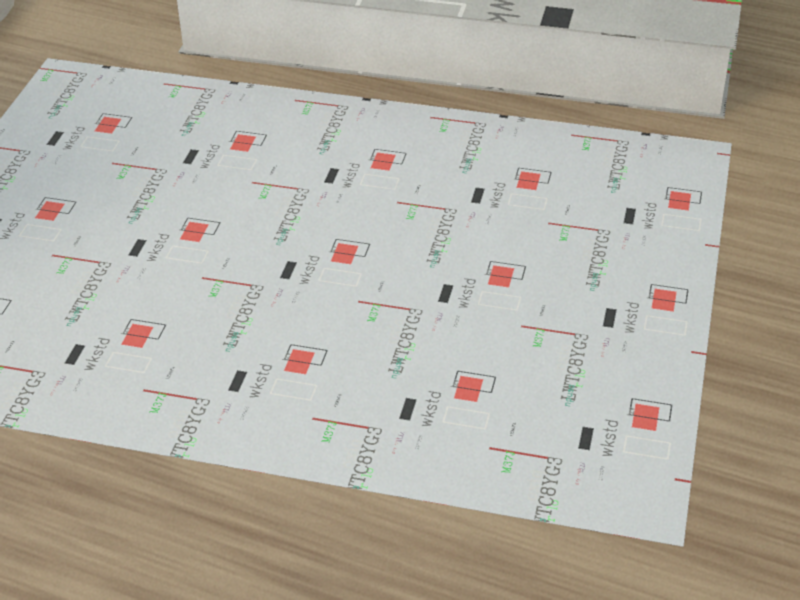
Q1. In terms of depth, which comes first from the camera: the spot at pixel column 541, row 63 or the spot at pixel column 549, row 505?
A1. the spot at pixel column 549, row 505

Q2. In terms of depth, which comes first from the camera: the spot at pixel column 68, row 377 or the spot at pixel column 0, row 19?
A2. the spot at pixel column 68, row 377

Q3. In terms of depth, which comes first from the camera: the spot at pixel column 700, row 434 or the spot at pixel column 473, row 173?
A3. the spot at pixel column 700, row 434

